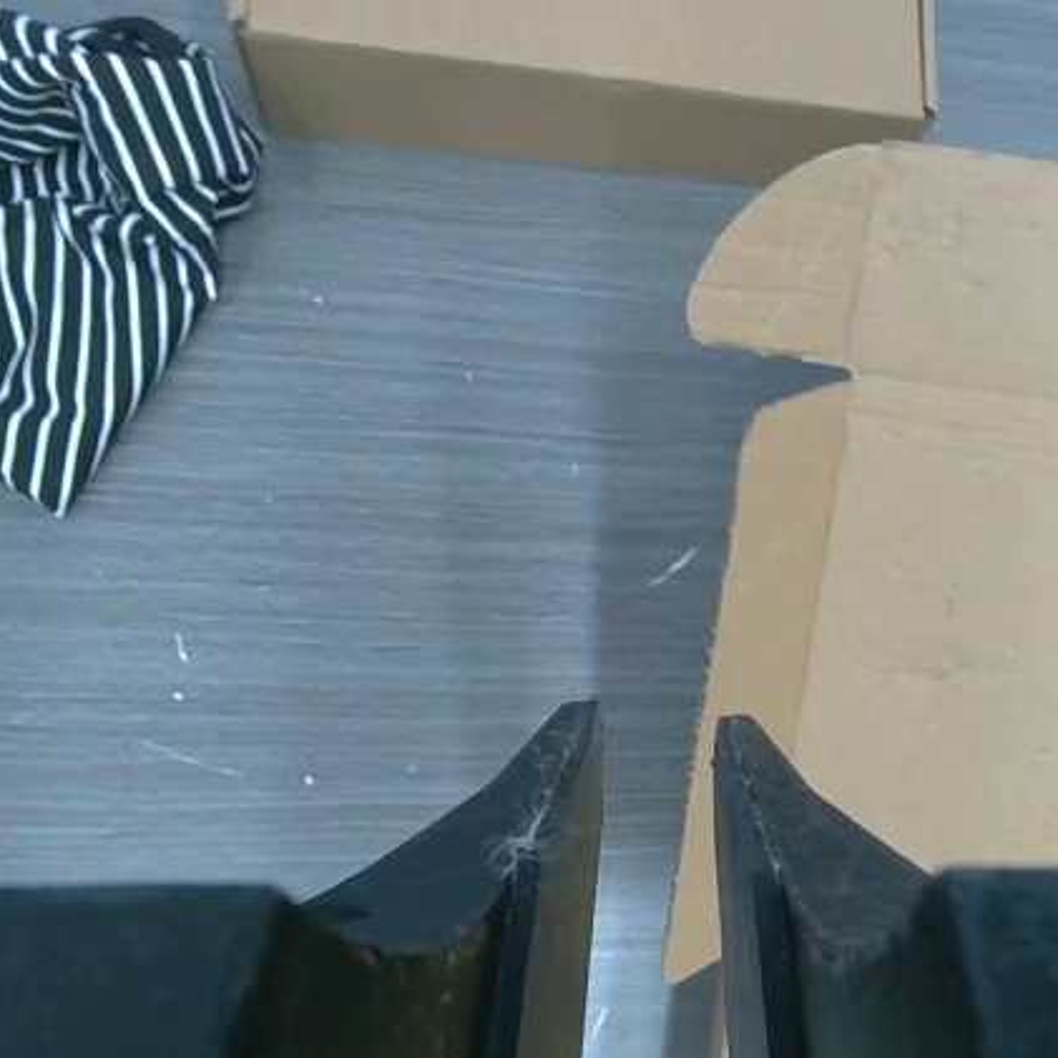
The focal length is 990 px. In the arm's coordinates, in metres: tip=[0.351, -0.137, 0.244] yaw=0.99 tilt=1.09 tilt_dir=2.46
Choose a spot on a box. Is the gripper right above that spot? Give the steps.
Box: at (714, 89)
Where the gripper would land: (536, 770)
Gap right in the image ≈ 0.054 m
Gap up in the image ≈ 0.252 m
Image right, in the arm's axes = (cos(yaw), sin(yaw)) = (cos(0.99), sin(0.99)) = (0.549, 0.836)
Image up, in the arm's axes = (-sin(yaw), cos(yaw)) = (-0.836, 0.549)
Move = gap right × image right + gap up × image up = 0.054 × (0.549, 0.836) + 0.252 × (-0.836, 0.549) = (-0.181, 0.183) m
Target = tip + move = (0.351, -0.137) + (-0.181, 0.183) = (0.170, 0.046) m
Distance to move = √((-0.181)² + 0.183²) = 0.257 m
Lined up (within 0.02 m)? 0.257 ≥ 0.02, so no
